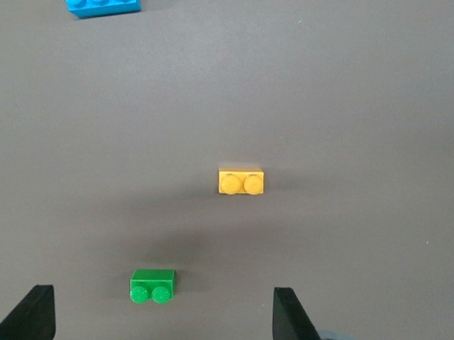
With x increasing toward the image's left edge, which of the yellow block at pixel 236,180 or the green brick at pixel 154,284 has the larger x?
A) the yellow block B) the green brick
-> B) the green brick
From the camera's perspective, is 'to the left of the yellow block at pixel 236,180' a wrong description of where the green brick at pixel 154,284 is?
A) yes B) no
-> B) no
